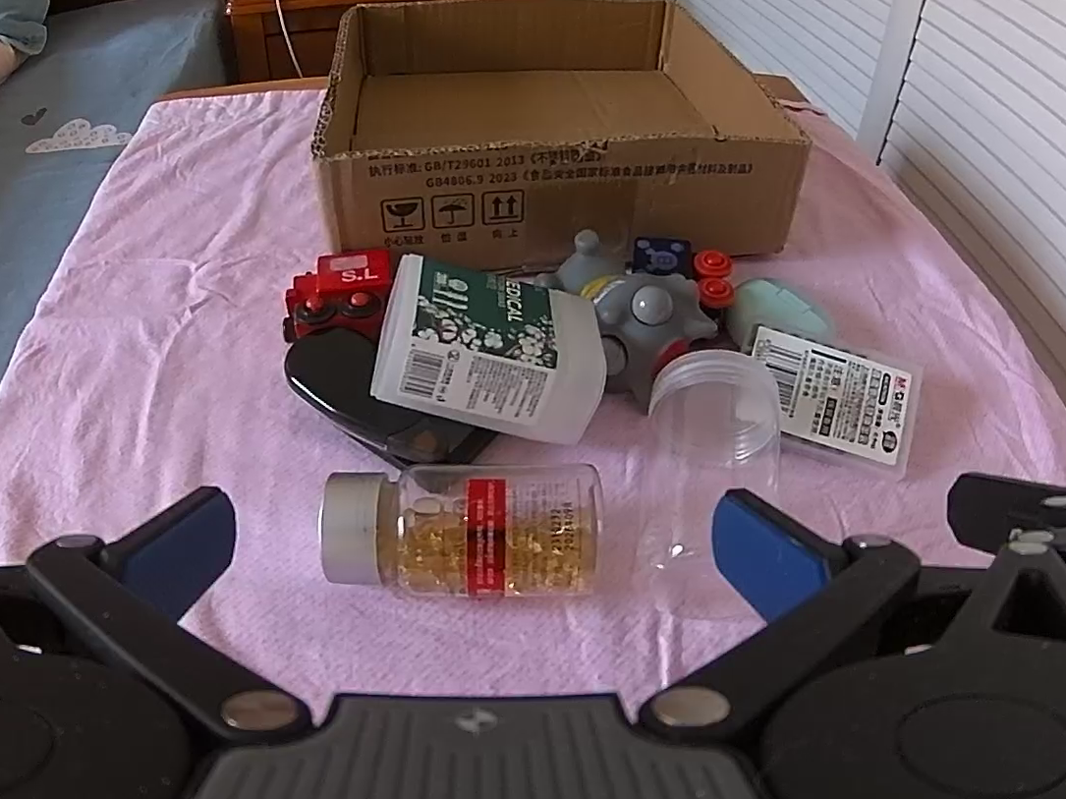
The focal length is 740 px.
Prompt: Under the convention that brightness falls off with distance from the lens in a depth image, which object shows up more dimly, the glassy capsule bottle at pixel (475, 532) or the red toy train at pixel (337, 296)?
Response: The red toy train

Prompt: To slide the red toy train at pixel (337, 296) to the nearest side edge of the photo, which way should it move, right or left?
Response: Left

